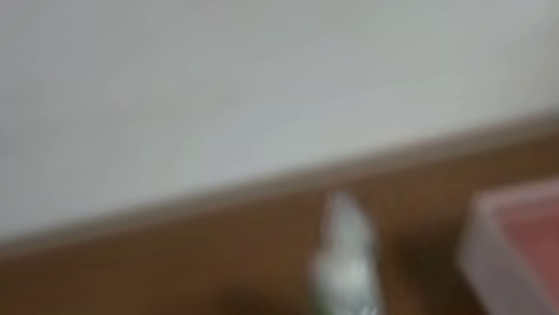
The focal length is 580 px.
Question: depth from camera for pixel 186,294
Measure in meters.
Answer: 0.61 meters.

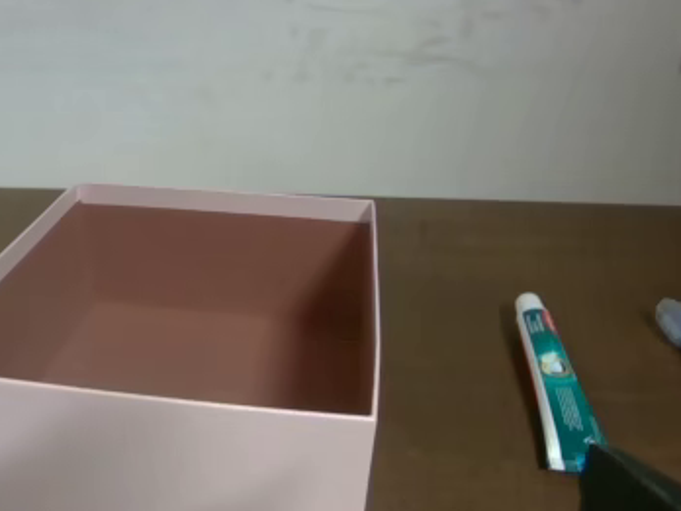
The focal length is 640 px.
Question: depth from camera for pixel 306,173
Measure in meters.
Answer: 0.63 meters.

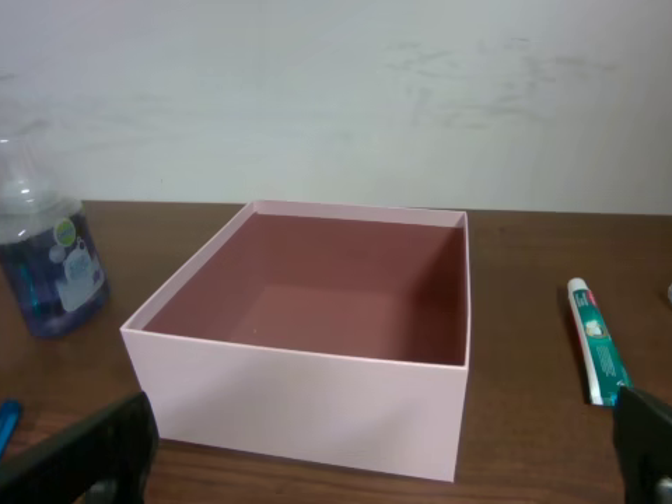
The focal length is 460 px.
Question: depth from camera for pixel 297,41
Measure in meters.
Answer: 0.55 meters.

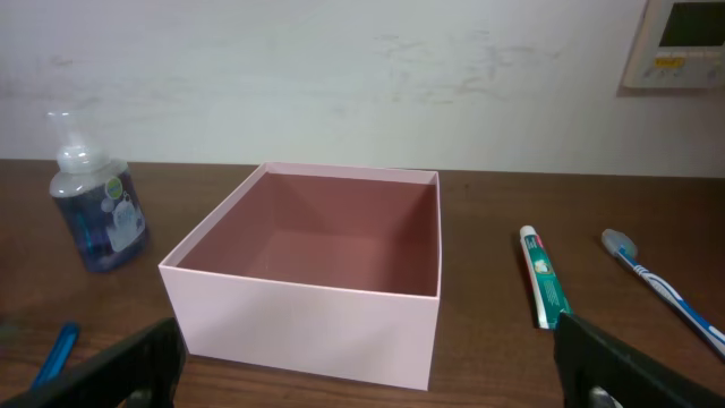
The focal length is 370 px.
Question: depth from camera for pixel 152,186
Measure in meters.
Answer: 0.58 meters.

